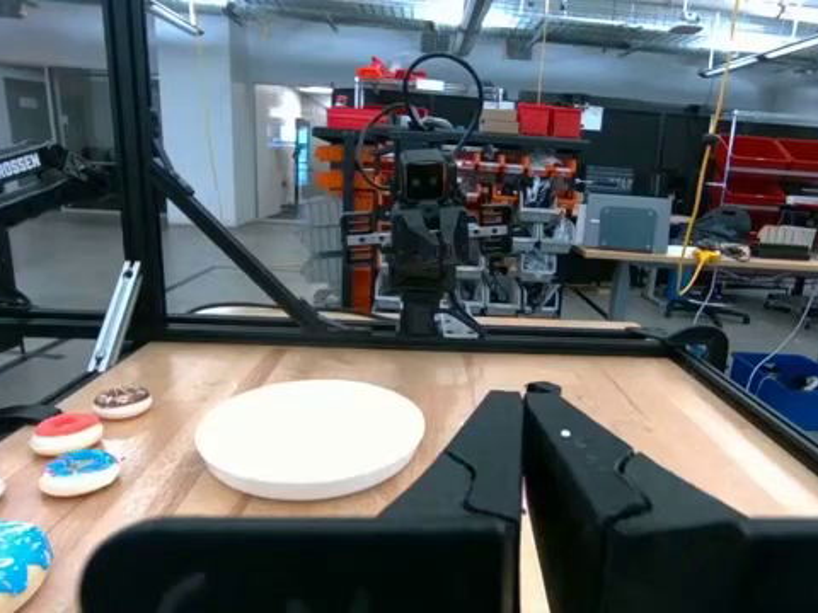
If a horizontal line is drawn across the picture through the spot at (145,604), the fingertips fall above it.
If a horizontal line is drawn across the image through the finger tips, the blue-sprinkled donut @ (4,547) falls below it.
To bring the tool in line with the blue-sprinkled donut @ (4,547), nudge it left.
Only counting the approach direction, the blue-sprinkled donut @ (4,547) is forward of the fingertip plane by 0.142 metres.
